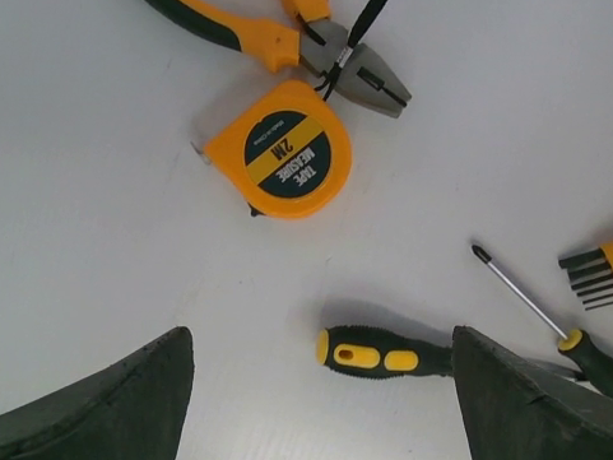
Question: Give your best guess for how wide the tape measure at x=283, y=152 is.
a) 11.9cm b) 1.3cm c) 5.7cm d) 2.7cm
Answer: c) 5.7cm

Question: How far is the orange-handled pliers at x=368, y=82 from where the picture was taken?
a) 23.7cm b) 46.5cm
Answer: a) 23.7cm

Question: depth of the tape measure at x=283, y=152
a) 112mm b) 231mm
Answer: b) 231mm

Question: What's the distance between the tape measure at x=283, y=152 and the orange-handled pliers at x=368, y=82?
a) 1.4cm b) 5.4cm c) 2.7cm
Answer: b) 5.4cm

